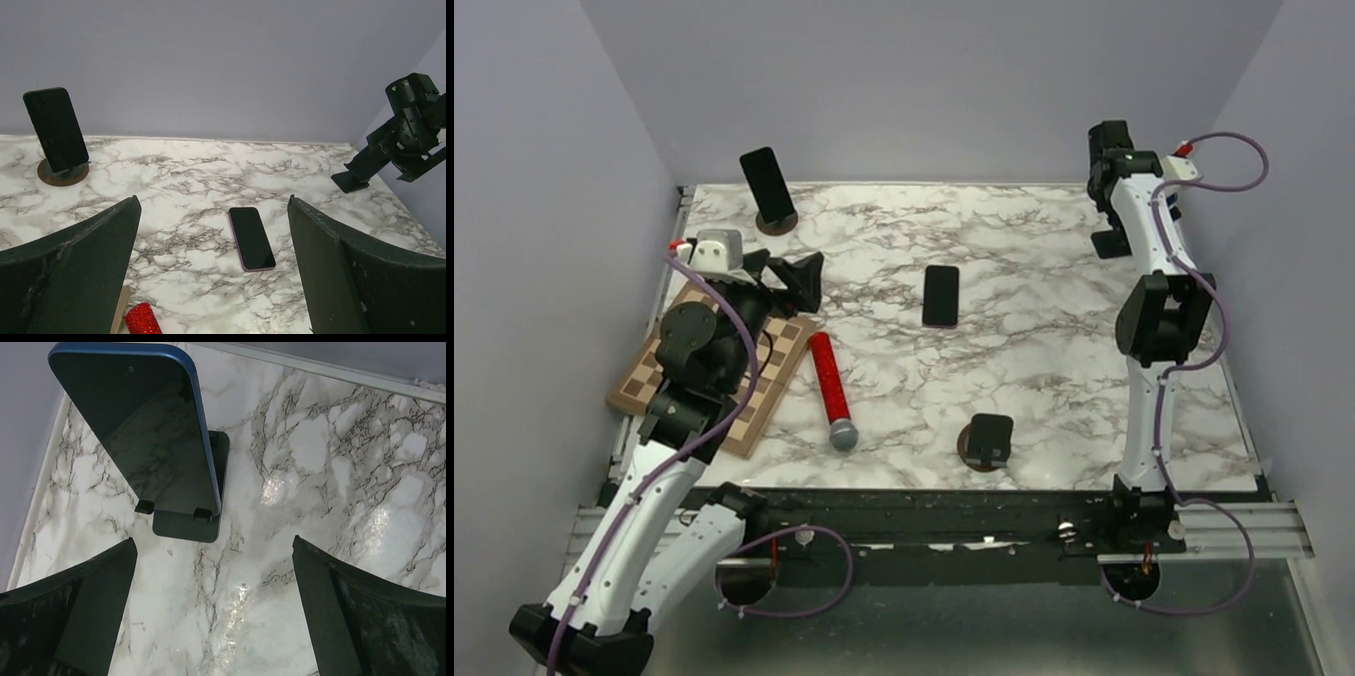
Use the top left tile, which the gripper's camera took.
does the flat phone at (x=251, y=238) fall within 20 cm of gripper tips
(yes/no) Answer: no
